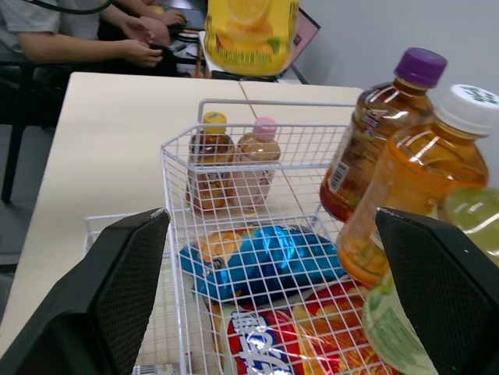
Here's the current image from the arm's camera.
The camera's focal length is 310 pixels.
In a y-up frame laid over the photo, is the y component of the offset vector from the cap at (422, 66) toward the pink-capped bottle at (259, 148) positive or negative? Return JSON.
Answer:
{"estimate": "negative"}
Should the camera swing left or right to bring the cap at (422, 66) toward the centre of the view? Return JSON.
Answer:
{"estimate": "right"}
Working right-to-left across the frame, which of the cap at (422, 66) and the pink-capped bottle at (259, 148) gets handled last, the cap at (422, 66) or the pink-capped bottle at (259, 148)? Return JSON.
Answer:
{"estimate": "the pink-capped bottle"}
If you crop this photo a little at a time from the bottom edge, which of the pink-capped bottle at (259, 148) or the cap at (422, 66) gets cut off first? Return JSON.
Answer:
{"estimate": "the pink-capped bottle"}
